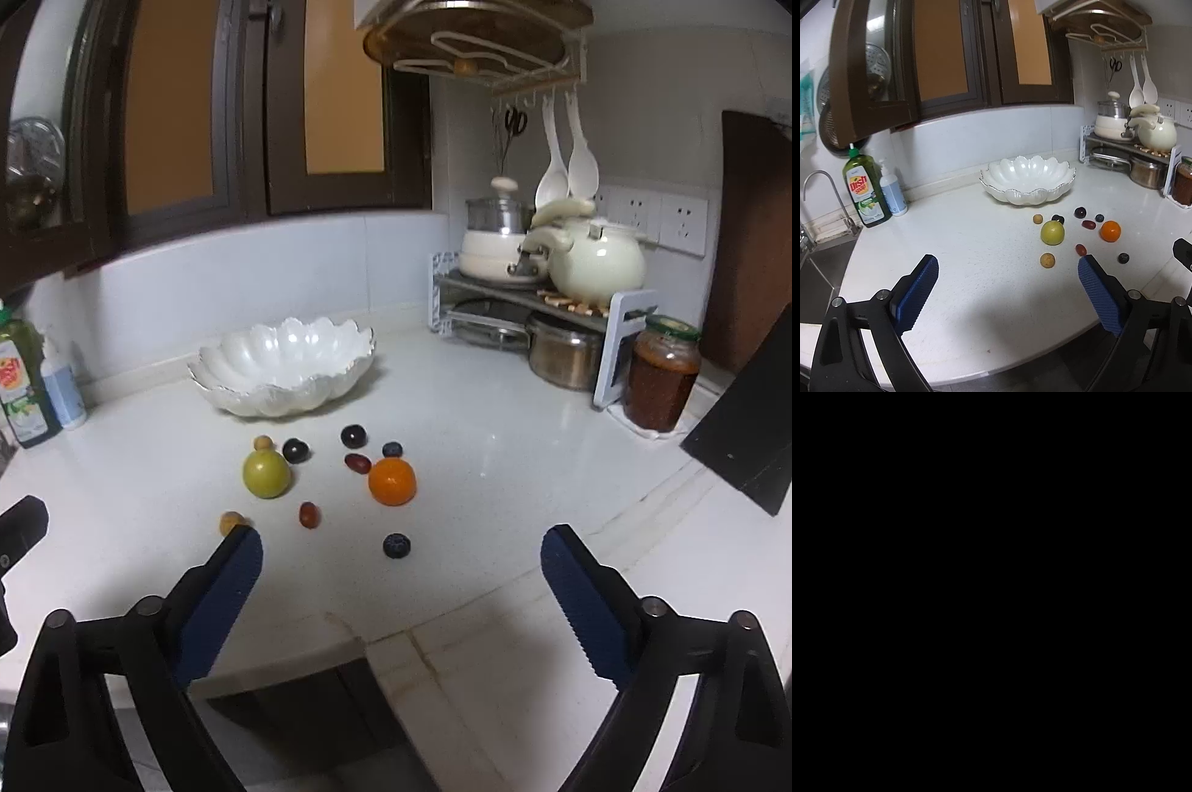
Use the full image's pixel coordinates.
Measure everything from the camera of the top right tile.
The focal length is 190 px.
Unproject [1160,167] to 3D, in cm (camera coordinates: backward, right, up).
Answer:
(-42.4, 53.1, 10.4)

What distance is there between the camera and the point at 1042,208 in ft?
1.55

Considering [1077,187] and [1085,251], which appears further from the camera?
[1077,187]

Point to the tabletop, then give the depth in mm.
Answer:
(956, 259), 349 mm

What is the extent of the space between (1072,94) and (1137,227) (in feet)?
2.19

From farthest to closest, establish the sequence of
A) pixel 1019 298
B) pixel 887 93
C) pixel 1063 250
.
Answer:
pixel 887 93 → pixel 1063 250 → pixel 1019 298

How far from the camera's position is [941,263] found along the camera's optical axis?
343 mm

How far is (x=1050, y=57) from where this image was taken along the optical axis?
0.63 metres

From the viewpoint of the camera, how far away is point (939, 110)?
66.2 cm

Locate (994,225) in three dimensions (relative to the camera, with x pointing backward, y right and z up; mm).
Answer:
(-435, -3, -70)

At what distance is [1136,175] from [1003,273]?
1.846 ft

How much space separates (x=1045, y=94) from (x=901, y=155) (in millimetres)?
611

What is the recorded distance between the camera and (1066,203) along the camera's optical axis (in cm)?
47.6

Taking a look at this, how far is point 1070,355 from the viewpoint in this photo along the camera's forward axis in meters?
0.18

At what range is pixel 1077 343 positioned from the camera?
18.5cm

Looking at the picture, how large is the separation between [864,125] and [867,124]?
0.01 m

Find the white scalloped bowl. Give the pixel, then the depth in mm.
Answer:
(1028, 185), 589 mm

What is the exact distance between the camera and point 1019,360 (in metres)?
0.17

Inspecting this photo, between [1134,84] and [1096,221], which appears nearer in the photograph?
[1096,221]
